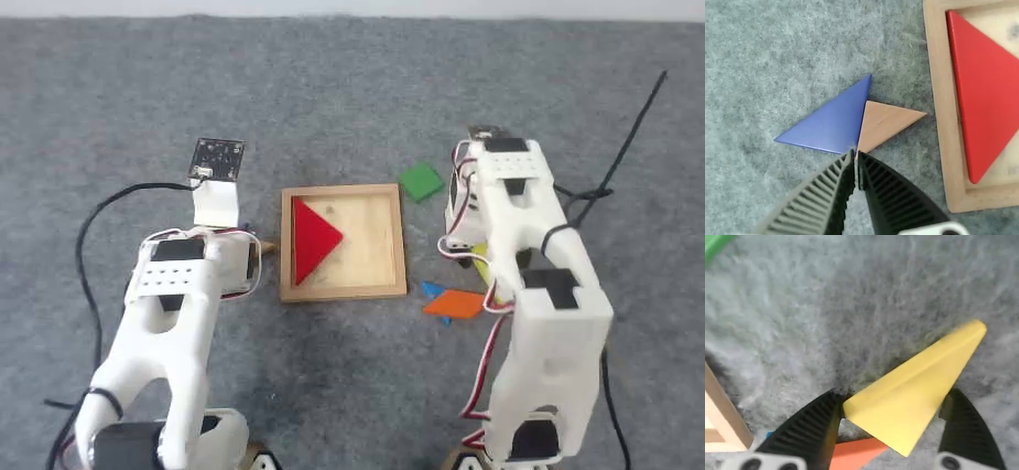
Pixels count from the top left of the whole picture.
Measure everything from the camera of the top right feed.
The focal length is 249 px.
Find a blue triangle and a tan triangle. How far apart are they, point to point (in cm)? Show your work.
Blue triangle: at (829, 125), depth ≈ 12.8 cm
Tan triangle: at (883, 121), depth ≈ 12.6 cm
Gap in the image plane ≈ 2.8 cm
Depth gap = 12.8 − 12.6 = 0.2 cm
Straight-line distance = √(gap in the image plane² + depth gap²) = √(2.8² + 0.2²) = 2.8 cm
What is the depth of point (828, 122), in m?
0.13
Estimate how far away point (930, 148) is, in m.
0.13
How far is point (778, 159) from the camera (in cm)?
13.7
